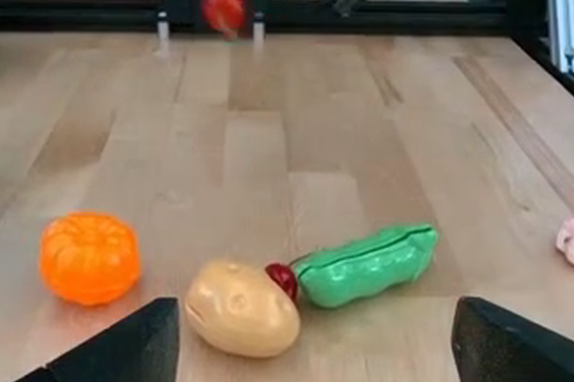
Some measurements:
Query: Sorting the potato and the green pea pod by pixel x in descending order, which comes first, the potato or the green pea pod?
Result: The green pea pod
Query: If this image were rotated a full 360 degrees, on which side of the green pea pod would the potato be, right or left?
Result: Left
